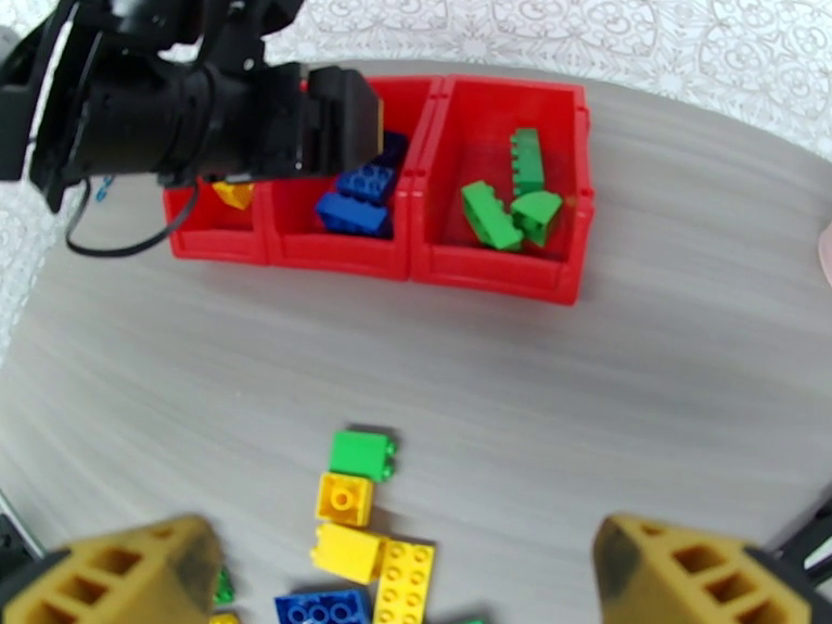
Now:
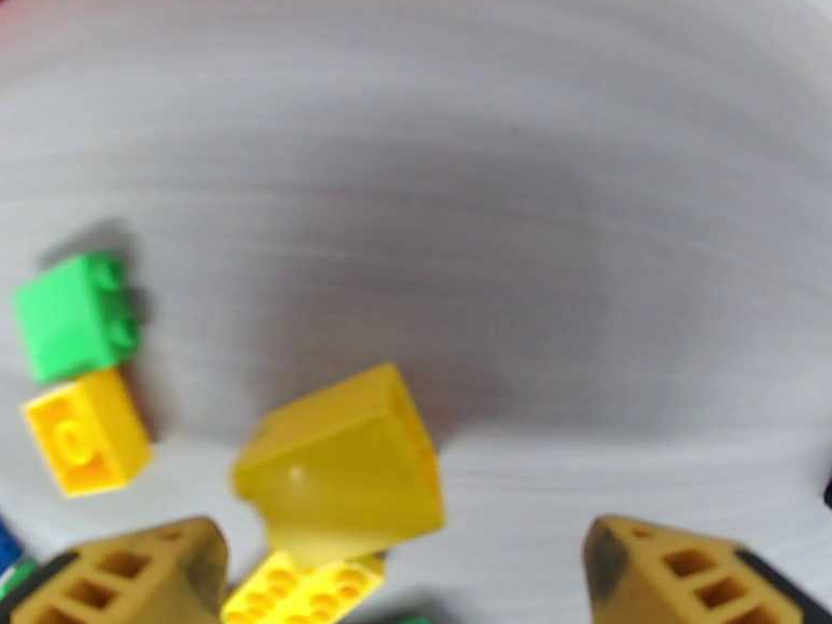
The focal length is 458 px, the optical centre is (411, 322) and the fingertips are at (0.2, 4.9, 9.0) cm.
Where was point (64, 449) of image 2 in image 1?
[334, 500]
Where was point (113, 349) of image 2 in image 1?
[381, 475]
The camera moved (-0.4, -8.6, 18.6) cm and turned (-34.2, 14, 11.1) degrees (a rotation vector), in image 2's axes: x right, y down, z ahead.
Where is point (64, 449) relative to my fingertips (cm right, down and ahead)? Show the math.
Match in image 1: (334, 500)
Lens distortion: too large to triangulate
Estimated depth ≈ 9.9 cm
Right of the camera ≈ -10.3 cm
Down from the camera ≈ 3.8 cm
Offset = (right, down, depth) - fingertips = (-10.3, 3.8, 9.9) - (0.2, 4.9, 9.0) = (-10.5, -1.1, 0.9) cm
Between the fingers? no
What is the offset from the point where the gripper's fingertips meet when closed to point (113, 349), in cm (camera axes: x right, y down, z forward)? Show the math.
Match in image 1: (381, 475)
Lens distortion: too large to triangulate
Estimated depth ≈ 10.1 cm
Right of the camera ≈ -8.0 cm
Down from the camera ≈ 0.7 cm
Offset = (right, down, depth) - fingertips = (-8.0, 0.7, 10.1) - (0.2, 4.9, 9.0) = (-8.2, -4.2, 1.1) cm
Between the fingers? no
